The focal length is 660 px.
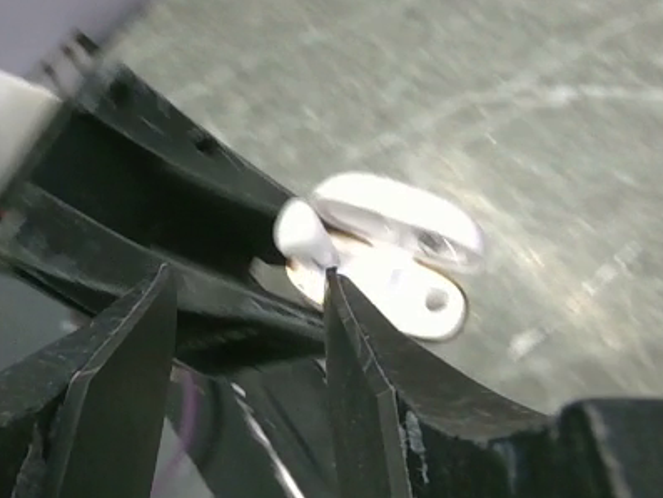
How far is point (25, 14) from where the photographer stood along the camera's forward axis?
63.6 cm

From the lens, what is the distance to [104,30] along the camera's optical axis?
0.701 metres

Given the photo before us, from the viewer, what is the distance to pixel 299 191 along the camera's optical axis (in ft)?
1.763

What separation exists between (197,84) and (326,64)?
0.432 feet

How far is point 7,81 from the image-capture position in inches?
7.98

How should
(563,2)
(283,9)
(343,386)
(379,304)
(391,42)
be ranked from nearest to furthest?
(343,386)
(379,304)
(563,2)
(391,42)
(283,9)

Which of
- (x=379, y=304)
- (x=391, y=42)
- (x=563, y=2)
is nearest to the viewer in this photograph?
(x=379, y=304)

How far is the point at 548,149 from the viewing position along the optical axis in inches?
18.88

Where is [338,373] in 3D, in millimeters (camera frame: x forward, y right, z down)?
(125, 1, 23)

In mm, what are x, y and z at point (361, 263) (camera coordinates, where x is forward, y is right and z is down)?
(198, 9, 4)

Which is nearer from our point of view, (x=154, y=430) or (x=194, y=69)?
(x=154, y=430)

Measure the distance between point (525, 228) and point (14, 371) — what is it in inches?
16.52

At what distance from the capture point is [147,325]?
121 mm

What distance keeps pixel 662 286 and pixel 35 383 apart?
421mm

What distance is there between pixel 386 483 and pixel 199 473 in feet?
1.464

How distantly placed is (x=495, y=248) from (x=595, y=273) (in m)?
0.065

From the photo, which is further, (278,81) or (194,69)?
(194,69)

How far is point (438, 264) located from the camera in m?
0.198

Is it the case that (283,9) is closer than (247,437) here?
No

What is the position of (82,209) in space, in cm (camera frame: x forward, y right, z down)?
(21.0, -8.2, -1.3)

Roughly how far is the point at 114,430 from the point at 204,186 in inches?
5.02

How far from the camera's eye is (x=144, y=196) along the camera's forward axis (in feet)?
0.745

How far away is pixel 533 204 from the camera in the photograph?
0.471 meters
